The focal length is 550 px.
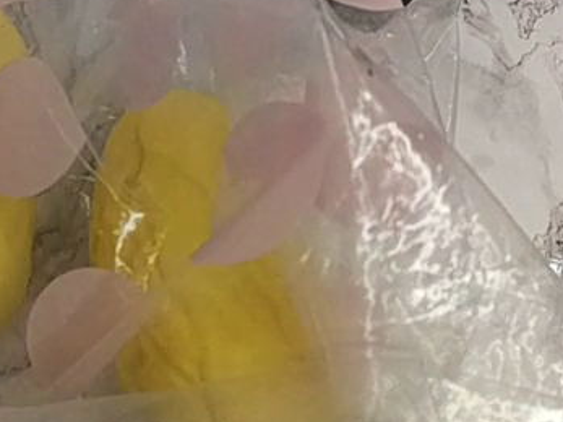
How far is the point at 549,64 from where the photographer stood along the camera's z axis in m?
0.249

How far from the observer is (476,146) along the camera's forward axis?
208 mm

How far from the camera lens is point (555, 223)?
0.653ft

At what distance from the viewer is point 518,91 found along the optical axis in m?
0.231

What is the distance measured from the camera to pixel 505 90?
0.754 feet

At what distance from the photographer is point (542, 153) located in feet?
0.709

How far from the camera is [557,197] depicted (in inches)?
8.11
